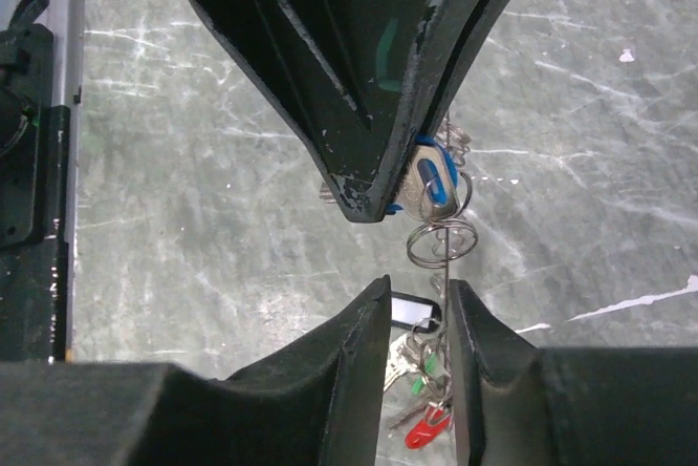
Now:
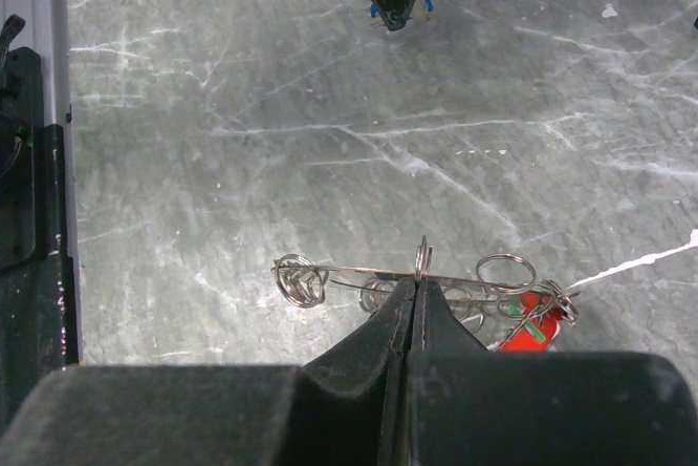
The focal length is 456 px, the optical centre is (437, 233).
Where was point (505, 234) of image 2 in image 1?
[511, 263]
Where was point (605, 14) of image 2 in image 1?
[622, 58]
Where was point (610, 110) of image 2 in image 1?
[620, 152]
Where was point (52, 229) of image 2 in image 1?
[51, 212]
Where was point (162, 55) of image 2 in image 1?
[181, 48]
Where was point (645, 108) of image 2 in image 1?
[653, 153]
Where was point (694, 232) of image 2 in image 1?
[691, 278]
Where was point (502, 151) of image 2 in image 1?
[514, 181]
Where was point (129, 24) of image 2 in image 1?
[149, 13]
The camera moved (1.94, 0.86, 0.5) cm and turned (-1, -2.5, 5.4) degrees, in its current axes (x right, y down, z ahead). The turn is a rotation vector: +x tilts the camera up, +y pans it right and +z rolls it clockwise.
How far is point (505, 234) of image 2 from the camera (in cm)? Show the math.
Match in image 1: (511, 263)
Lens distortion: small
Without the rotation = (511, 263) rotated by (1, 2.5, -5.4) degrees = (534, 247)
Shift in x = 534 - 505 = 29 px
Pixels from centre = 534 - 437 = 97 px
Depth = (focal length · move right - pixels from centre · move ahead) / shift = (456 · 1.94 - 97 · 0.5) / 29 = (884.64 - 48.5) / 29 = 836.14 / 29 = 28.8 cm
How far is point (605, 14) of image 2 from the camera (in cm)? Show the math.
Match in image 1: (622, 58)
Lens distortion: small
Without the rotation = (622, 58) rotated by (1, 2.5, -5.4) degrees = (629, 27)
Shift in x = 629 - 605 = 24 px
Pixels from centre = 629 - 437 = 192 px
Depth = (focal length · move right - pixels from centre · move ahead) / shift = (456 · 1.94 - 192 · 0.5) / 24 = (884.64 - 96) / 24 = 788.64 / 24 = 32.9 cm
